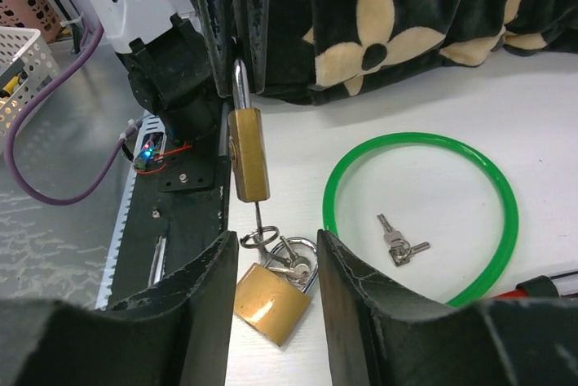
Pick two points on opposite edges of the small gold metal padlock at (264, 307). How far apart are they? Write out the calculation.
True size ≈ 4.9 cm
Edge pixels: (252, 325), (284, 279)
Size in the image = √((284 − 252)² + (325 − 279)²) = 56 px
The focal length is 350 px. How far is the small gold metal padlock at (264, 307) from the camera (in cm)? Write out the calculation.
Depth = focal length × true size / size in the image = 350 × 4.9 / 56 = 30.6 cm
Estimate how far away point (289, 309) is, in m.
0.32
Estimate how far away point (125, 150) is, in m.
0.47
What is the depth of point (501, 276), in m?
0.32
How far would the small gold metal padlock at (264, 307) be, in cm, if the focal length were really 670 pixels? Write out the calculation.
Depth = focal length × true size / size in the image = 670 × 4.9 / 56 = 58.6 cm
